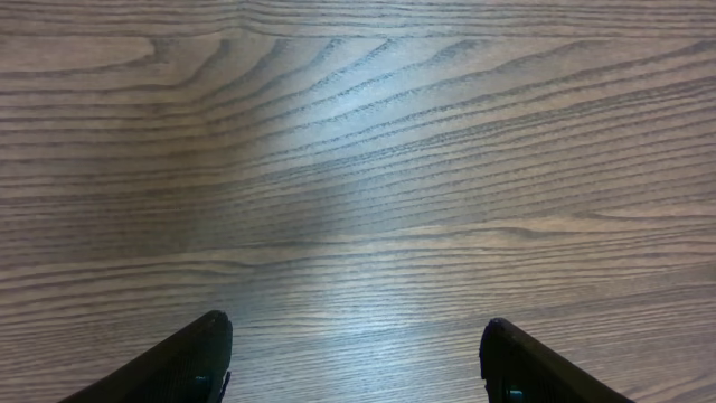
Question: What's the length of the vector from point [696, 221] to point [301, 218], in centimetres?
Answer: 31.4 centimetres.

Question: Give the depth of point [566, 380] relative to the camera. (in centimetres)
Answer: 6.2 centimetres.

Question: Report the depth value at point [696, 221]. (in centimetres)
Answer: 28.9 centimetres.

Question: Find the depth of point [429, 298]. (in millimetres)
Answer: 259 millimetres.

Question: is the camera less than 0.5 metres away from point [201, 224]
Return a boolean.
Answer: True

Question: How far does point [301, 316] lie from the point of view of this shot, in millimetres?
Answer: 244 millimetres.

